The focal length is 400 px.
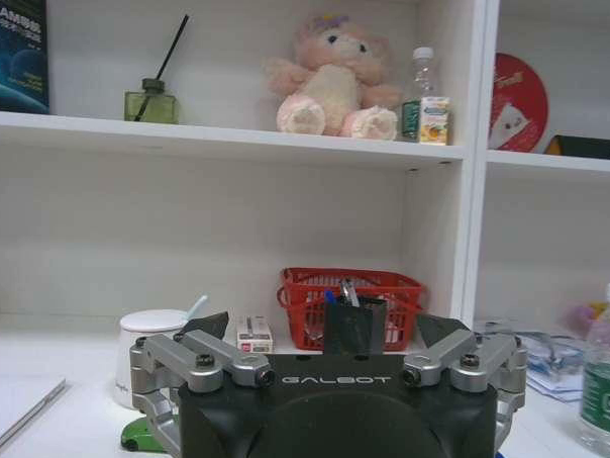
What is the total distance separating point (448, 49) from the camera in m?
0.663

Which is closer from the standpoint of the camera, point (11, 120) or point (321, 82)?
point (11, 120)

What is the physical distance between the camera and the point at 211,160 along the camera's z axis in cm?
78.6

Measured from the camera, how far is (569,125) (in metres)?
0.867

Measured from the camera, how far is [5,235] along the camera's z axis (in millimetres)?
754

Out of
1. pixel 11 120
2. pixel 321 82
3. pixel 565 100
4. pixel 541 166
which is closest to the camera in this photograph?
pixel 11 120

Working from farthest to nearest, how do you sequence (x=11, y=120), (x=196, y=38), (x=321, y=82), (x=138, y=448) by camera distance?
(x=196, y=38)
(x=321, y=82)
(x=11, y=120)
(x=138, y=448)

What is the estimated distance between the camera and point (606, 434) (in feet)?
1.333

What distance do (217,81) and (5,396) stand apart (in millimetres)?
614

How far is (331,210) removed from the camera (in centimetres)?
82.3

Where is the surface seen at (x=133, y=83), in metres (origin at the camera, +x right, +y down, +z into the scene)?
(-0.334, -0.284, 0.763)

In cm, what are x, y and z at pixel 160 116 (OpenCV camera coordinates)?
(-27.1, -20.9, 73.3)

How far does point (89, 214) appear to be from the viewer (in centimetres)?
76.9

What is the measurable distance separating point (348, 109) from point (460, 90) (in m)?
0.180

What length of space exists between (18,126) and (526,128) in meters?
0.865

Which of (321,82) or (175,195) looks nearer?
(321,82)

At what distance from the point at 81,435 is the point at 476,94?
0.665m

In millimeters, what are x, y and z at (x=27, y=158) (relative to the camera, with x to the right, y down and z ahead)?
(-533, -136, 749)

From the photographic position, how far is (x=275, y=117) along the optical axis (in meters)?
0.778

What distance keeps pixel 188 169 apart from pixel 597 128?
89.5 centimetres

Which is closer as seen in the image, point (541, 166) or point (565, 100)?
point (541, 166)

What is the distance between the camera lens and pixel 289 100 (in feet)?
2.055

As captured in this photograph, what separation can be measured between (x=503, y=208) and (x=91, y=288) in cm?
87.6
